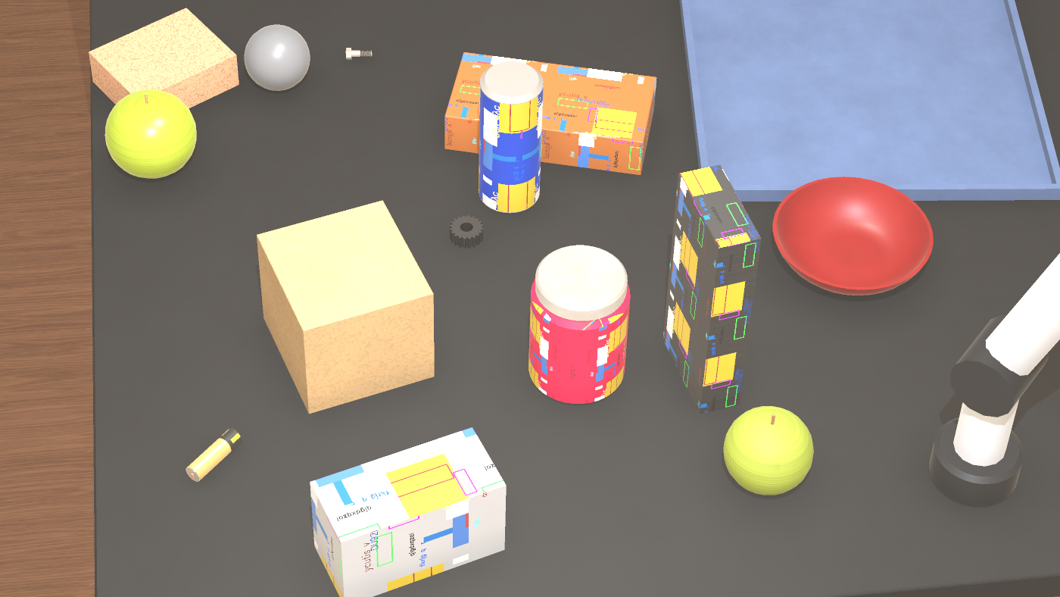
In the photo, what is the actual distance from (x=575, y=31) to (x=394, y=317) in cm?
48.1

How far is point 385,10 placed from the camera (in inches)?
88.06

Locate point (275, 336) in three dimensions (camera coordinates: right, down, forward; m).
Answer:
(-0.208, 0.031, 1.932)

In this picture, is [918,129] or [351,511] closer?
[351,511]

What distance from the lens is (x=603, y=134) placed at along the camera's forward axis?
81.27 inches

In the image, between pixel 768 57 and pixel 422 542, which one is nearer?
pixel 422 542

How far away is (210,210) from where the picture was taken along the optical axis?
2045 mm

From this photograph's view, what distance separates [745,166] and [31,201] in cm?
148.2

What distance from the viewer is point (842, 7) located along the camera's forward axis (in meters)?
2.250

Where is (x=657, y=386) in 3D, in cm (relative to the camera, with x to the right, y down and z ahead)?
(10.3, 7.1, 191.7)

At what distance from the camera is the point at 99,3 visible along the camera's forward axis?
7.329ft

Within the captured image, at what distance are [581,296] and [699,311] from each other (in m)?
0.094

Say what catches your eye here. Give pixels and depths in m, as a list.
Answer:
- box (347, 306): 1.835 m
- battery (213, 454): 1.839 m

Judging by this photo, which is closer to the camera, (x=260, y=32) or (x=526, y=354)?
(x=526, y=354)

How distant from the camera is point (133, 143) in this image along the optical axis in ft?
6.629

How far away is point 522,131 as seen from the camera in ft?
6.493

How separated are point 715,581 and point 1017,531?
24.1 centimetres

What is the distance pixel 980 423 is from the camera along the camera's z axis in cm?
178.9
